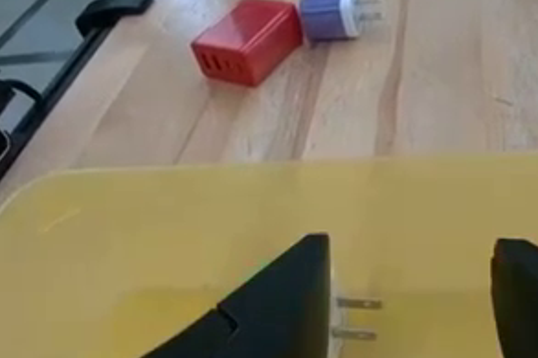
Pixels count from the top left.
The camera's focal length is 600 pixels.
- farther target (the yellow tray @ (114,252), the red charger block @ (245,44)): red charger block
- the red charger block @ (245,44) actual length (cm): 6.7
